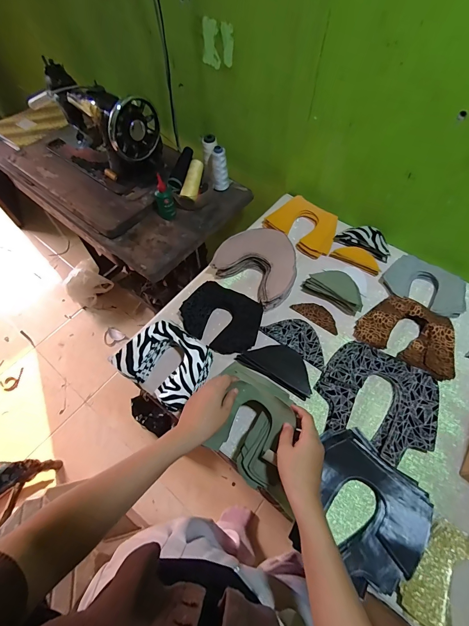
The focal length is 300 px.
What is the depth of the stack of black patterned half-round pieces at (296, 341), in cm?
61.7
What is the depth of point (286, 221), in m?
0.732
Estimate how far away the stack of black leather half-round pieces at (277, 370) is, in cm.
58.2
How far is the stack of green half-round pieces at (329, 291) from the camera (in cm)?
64.6
